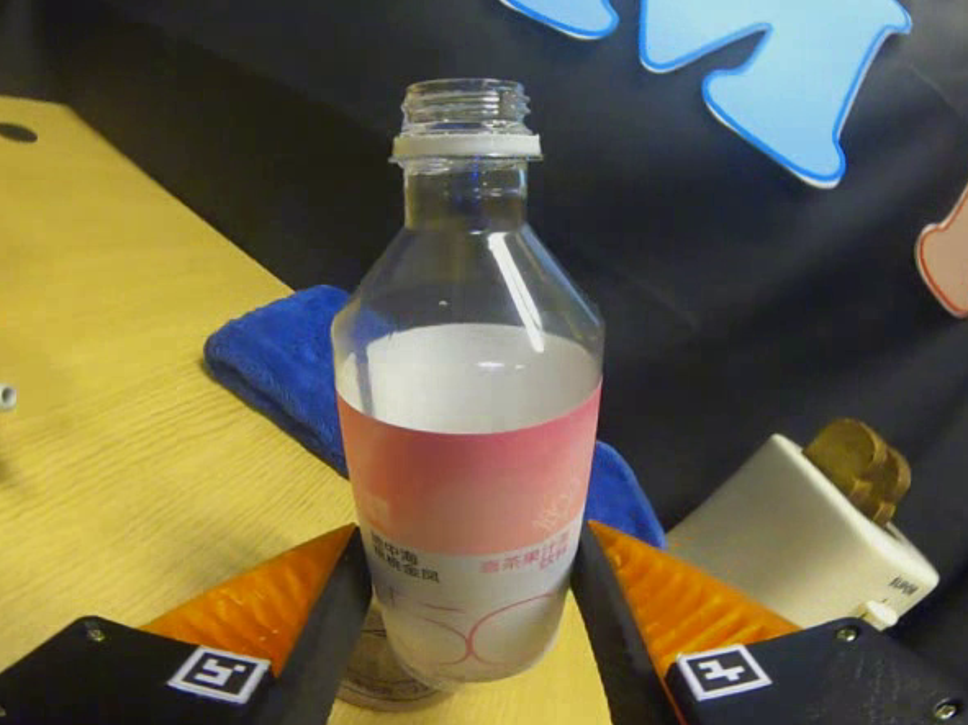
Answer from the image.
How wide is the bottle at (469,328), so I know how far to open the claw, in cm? 5.0 centimetres
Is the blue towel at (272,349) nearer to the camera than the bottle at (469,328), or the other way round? The bottle
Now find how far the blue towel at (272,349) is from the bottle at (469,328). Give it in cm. 25.7 centimetres
